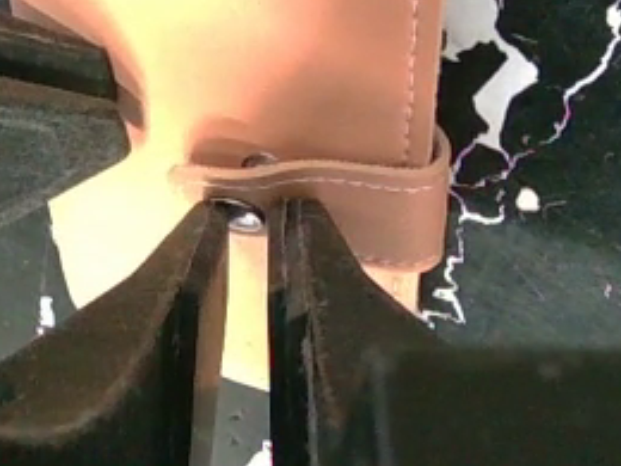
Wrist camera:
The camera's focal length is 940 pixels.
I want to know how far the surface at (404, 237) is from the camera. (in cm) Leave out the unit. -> 14.8
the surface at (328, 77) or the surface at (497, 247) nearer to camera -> surface at (328, 77)
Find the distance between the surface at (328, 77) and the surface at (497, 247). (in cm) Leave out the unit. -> 4.7
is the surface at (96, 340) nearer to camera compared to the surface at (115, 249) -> Yep.
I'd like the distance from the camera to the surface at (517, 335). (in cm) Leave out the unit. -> 17.2
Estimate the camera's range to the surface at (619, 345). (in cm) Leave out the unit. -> 16.3
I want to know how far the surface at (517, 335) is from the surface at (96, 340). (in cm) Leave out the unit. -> 10.0
